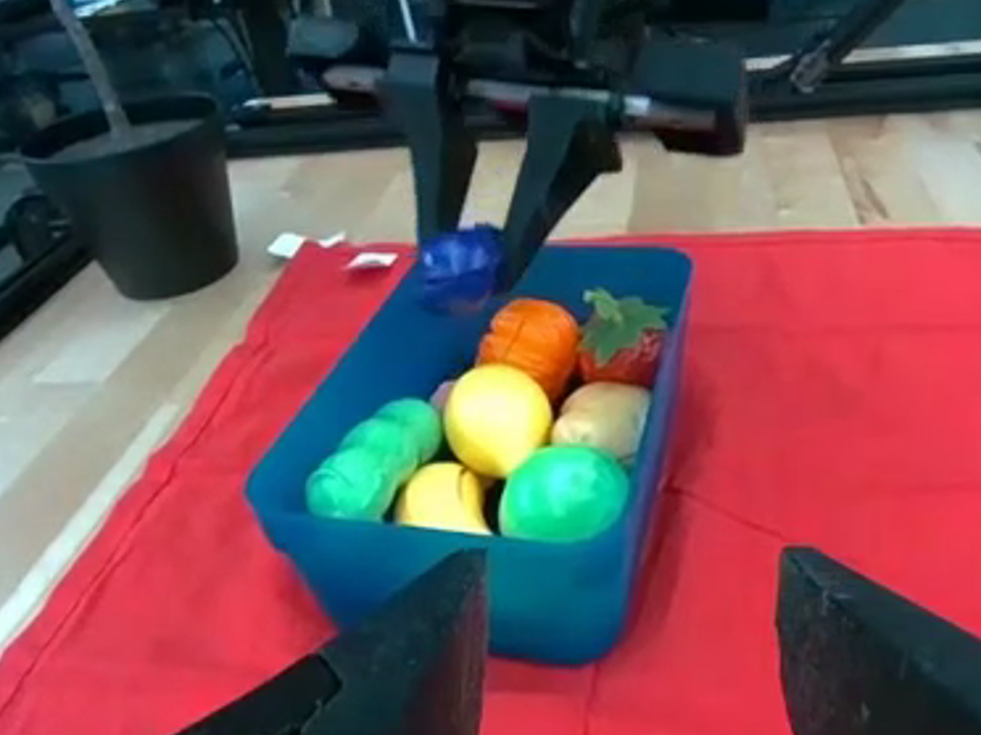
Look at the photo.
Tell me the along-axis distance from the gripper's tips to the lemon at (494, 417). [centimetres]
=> About 21.6 centimetres.
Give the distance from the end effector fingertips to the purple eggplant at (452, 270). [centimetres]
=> About 23.3 centimetres.
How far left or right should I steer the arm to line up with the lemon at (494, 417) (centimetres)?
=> Left by 2.7 centimetres.
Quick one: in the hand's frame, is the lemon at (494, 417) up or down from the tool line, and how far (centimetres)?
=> Down by 4.6 centimetres.
